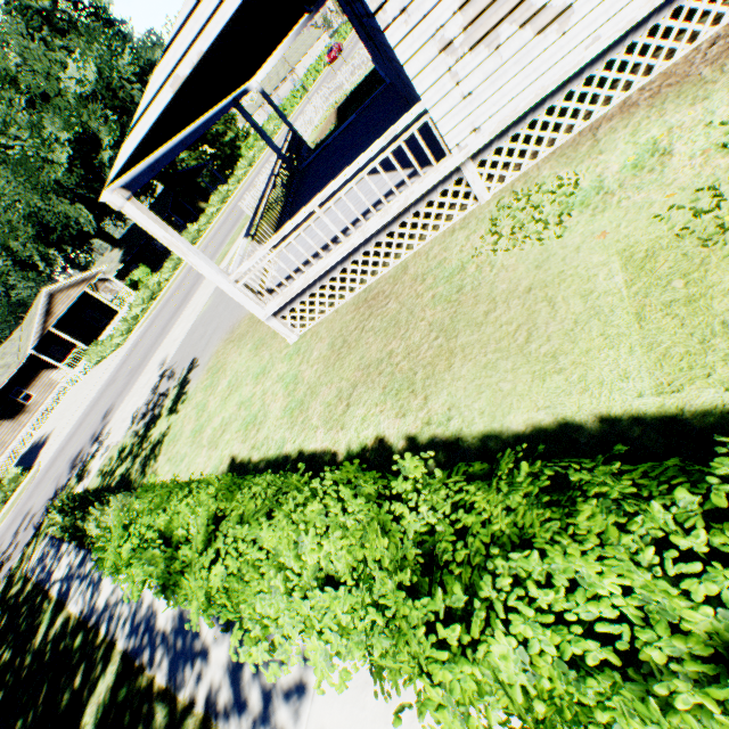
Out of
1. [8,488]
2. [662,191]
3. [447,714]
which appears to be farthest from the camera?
[8,488]

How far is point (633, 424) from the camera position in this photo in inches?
126

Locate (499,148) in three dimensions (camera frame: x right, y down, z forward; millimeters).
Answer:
(2774, -4437, 7492)

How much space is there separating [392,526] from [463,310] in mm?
3955

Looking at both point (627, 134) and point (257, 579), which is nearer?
point (257, 579)

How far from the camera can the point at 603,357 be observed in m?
3.70

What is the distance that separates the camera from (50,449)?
23.3 meters

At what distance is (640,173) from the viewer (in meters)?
4.71

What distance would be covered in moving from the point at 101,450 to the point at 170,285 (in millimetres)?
20182

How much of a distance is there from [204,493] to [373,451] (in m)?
2.16

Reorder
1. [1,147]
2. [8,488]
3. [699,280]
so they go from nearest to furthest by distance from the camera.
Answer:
[699,280], [8,488], [1,147]

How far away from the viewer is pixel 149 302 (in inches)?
1228

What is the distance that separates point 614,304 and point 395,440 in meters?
2.97

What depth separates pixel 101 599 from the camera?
7.51m

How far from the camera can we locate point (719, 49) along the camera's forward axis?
199 inches

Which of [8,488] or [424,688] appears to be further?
[8,488]

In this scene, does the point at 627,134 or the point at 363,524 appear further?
the point at 627,134

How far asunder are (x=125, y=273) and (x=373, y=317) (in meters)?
53.7

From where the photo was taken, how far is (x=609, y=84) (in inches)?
246

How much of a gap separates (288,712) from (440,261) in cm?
646

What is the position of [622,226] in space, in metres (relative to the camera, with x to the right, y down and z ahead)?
(3.14, -1.69, 4.44)

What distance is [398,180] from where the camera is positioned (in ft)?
24.7

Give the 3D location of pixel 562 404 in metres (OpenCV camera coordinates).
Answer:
(2.00, 0.41, 3.70)
